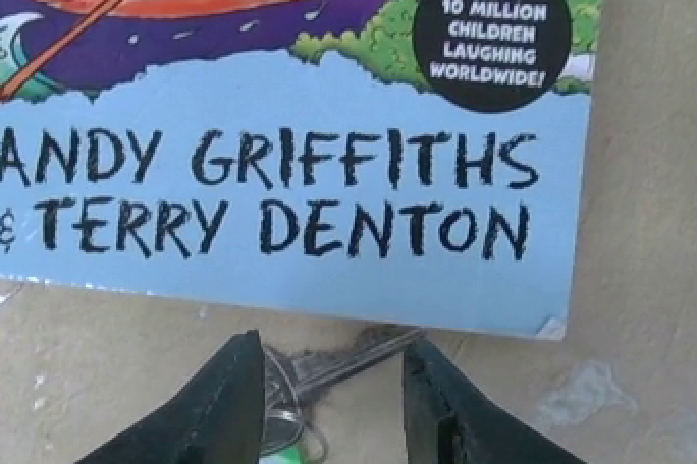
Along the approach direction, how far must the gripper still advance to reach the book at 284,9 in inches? 2.4 in.
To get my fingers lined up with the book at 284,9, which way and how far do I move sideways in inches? Left 0.3 in.
